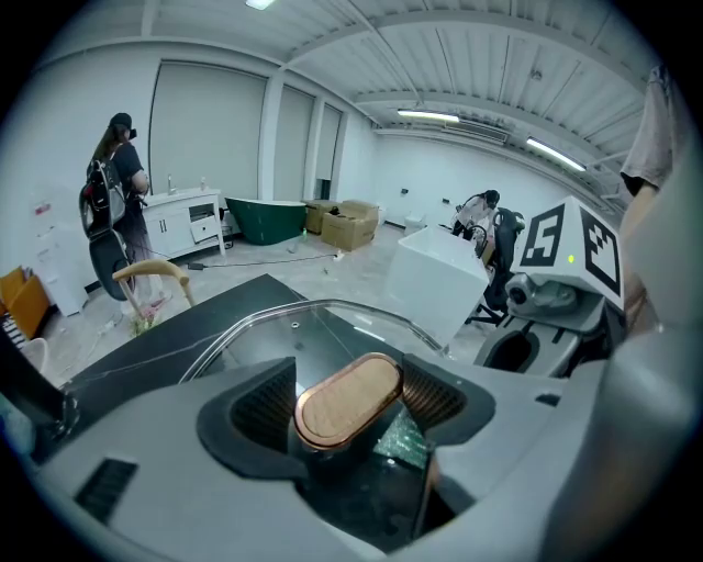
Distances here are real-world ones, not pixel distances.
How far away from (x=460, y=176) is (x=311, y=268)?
4223 mm

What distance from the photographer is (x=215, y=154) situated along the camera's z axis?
1.57 meters

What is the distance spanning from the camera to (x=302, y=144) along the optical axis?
2.55m

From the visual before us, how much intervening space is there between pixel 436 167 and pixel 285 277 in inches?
175.03

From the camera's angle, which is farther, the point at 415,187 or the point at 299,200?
the point at 415,187

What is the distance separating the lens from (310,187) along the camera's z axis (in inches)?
118.79

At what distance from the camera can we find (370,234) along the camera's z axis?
2.79 metres

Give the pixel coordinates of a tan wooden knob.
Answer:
(349, 398)

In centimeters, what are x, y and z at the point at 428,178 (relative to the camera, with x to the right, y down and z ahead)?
(207.9, -261.3, 370.6)

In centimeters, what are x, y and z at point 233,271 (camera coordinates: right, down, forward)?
(-123.7, -6.6, 155.4)

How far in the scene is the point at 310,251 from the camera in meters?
2.23

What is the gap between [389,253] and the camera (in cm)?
268.1

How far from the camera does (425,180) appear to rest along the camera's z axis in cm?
376.9

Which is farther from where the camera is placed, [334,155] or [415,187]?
[415,187]

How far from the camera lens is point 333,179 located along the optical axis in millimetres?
3577

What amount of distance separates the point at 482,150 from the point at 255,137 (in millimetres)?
4781

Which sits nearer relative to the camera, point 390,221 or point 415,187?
point 415,187

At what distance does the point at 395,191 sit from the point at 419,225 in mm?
1343
